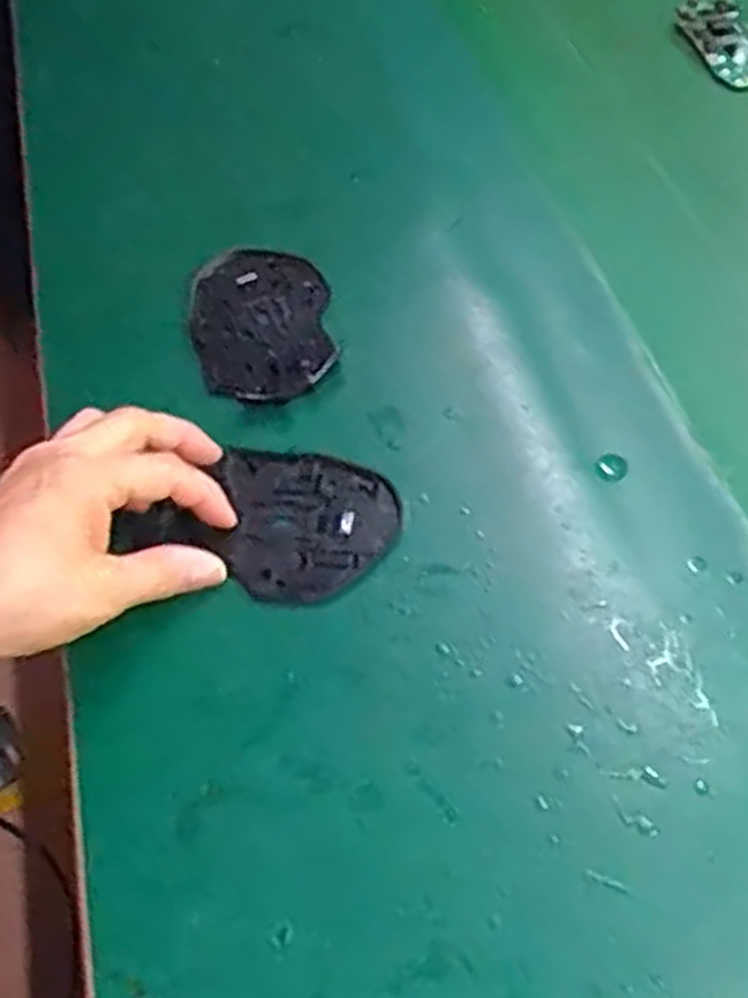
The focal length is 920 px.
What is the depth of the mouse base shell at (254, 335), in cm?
48.4
